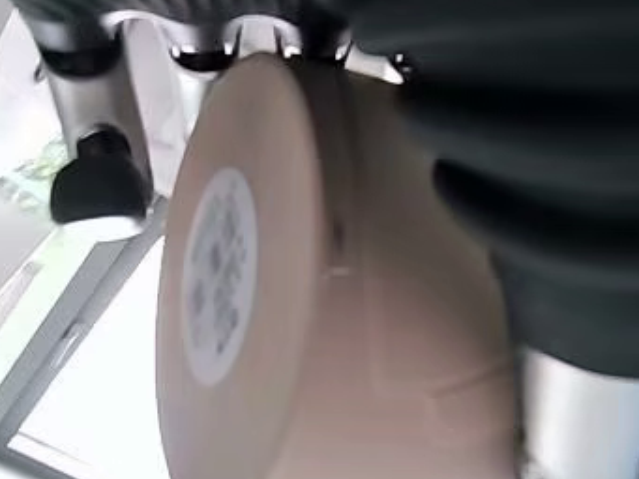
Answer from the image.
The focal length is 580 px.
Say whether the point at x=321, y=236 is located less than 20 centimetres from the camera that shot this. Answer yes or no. Yes
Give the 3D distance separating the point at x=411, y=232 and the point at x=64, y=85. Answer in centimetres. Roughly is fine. 9 centimetres
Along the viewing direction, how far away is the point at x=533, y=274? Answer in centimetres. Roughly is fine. 7 centimetres
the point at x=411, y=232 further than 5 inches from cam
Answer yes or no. No
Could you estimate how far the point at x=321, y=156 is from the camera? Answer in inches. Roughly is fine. 3 inches
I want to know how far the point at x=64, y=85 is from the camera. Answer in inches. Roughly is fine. 5 inches
